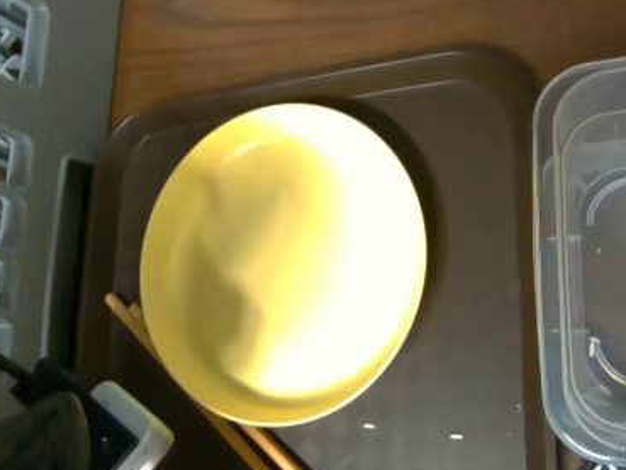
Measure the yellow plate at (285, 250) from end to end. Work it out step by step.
True size ≈ 18.6 cm
Opposite edges: (283, 106), (283, 425)
Apparent size = 425 − 106 = 319 px
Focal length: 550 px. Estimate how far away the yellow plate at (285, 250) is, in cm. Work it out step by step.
Distance = focal length × true size ÷ apparent size = 550 × 18.6 ÷ 319 = 32.1 cm
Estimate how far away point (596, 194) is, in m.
0.272
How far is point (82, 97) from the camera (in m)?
0.395
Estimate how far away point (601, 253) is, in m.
0.266
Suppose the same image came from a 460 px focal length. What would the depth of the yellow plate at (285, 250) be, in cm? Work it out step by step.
Distance = focal length × true size ÷ apparent size = 460 × 18.6 ÷ 319 = 26.8 cm
